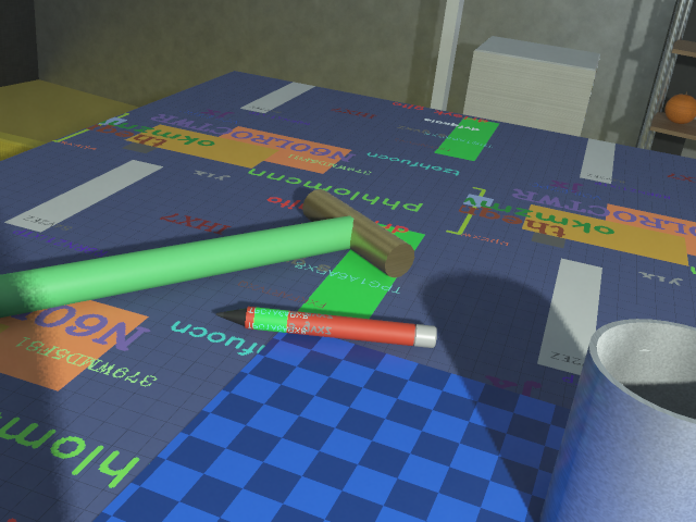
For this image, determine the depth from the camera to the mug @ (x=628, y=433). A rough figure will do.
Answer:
29 cm from the camera.
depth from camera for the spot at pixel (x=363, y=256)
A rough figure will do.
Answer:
About 57 cm from the camera.
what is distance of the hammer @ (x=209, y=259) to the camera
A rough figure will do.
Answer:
Depth: 52 cm.
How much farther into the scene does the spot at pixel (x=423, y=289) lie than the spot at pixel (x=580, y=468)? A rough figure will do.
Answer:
The gap is 23 cm.
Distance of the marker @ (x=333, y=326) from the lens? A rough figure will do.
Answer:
Estimated at 47 cm.
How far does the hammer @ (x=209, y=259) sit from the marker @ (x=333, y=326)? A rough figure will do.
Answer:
About 10 cm apart.
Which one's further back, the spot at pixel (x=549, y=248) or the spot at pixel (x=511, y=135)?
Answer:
Looks like the spot at pixel (x=511, y=135).
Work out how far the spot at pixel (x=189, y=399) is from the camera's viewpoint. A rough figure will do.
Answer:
Close to 41 cm.
